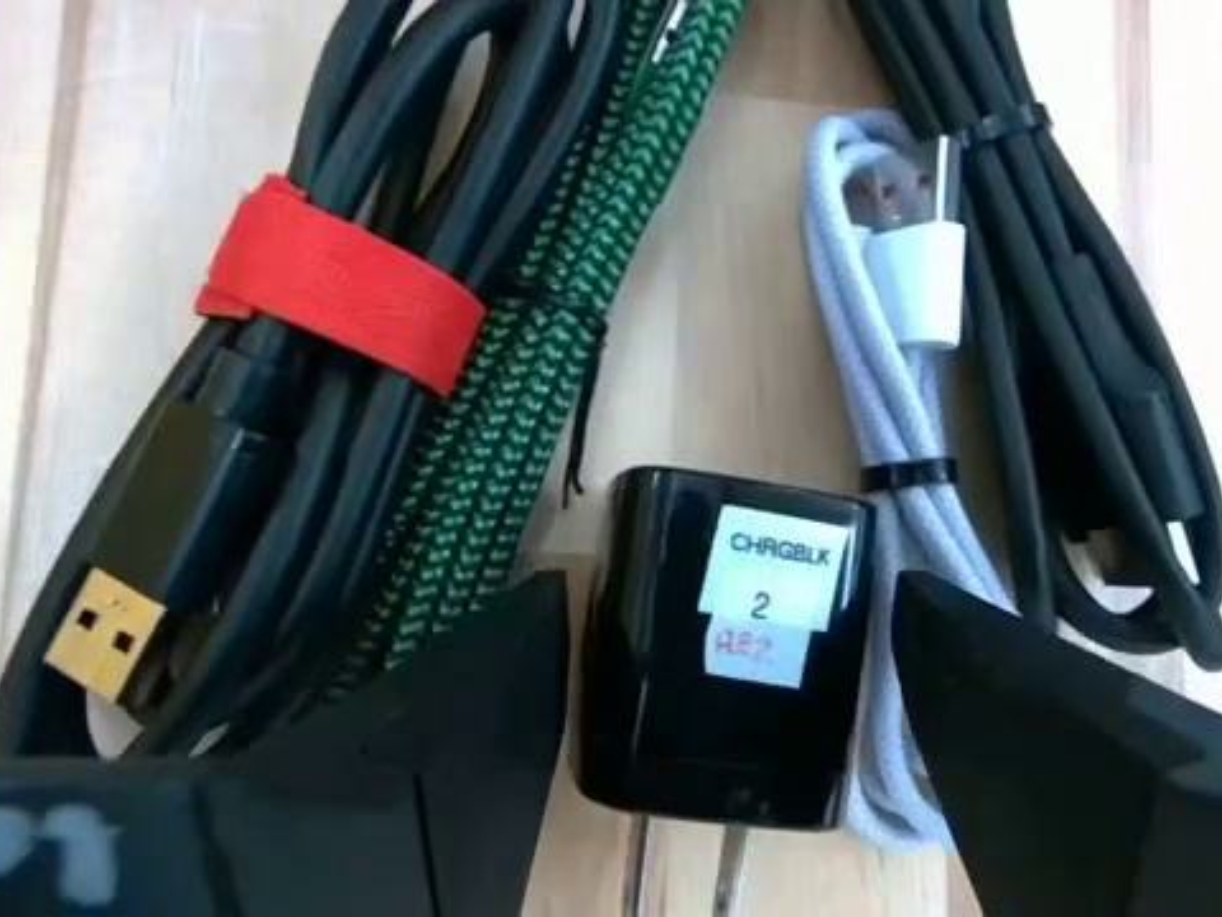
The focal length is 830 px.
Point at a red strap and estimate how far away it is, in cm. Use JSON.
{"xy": [339, 281], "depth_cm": 9.5}
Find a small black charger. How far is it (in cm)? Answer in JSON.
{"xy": [719, 648], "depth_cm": 9.1}
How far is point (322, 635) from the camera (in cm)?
9.3
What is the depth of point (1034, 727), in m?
0.073
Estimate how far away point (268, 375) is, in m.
0.094
